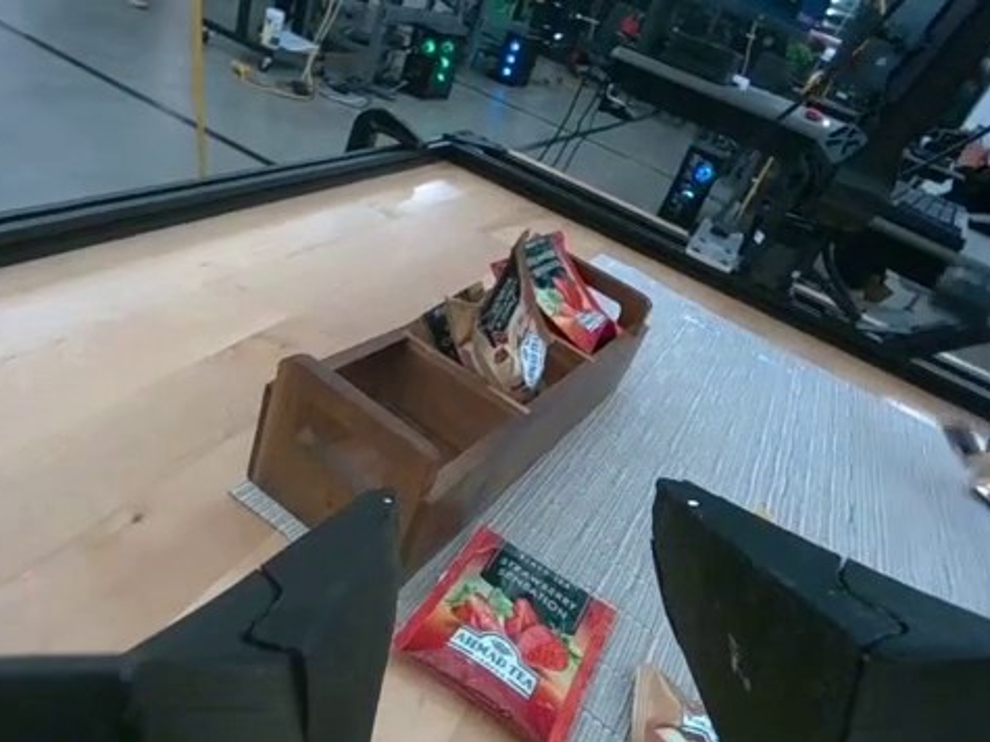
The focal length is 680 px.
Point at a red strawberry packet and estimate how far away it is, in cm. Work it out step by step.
Location: (505, 632)
Edge pixels: (436, 588), (586, 683)
Apparent size = sqrt((586 - 436)^2 + (683 - 588)^2) = 178 px
True size: about 6.4 cm
Distance = focal length * true size / apparent size = 680 * 6.4 / 178 = 24.4 cm
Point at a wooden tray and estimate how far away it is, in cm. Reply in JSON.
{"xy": [380, 417], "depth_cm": 24.0}
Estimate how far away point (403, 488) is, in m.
0.24
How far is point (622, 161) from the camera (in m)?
3.79
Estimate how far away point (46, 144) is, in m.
2.42
